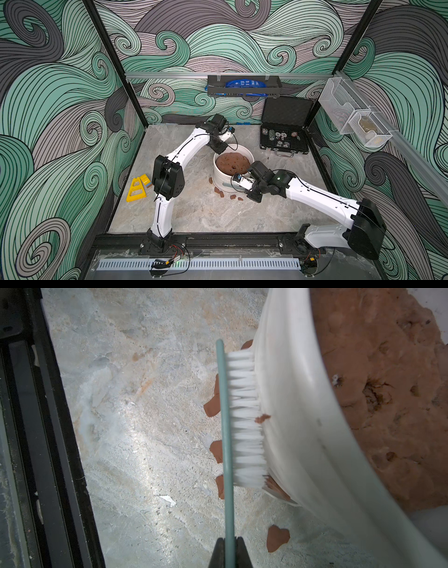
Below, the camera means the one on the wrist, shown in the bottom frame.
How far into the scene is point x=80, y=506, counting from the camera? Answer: Roughly 19.2 centimeters.
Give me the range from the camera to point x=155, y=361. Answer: It's 20.5 centimeters away.
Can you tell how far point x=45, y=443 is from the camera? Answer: 19.0 centimeters.
